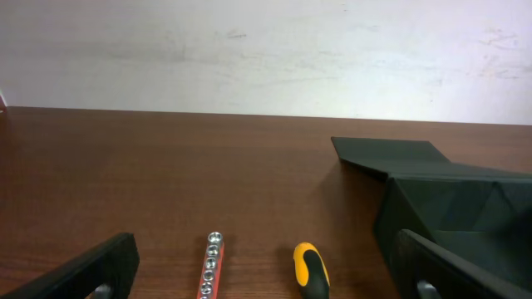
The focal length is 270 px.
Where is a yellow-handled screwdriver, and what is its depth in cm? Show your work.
Position in the image: (311, 271)
Edge pixels: (296, 275), (325, 268)
Apparent span = √((325 - 296)² + (275 - 268)²) = 30 px
Actual span ≈ 2.8 cm
Depth = focal length · actual span / apparent span = 270 · 2.8 / 30 = 25.2 cm
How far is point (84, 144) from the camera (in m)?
0.470
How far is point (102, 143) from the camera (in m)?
0.479
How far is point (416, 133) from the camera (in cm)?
59.2
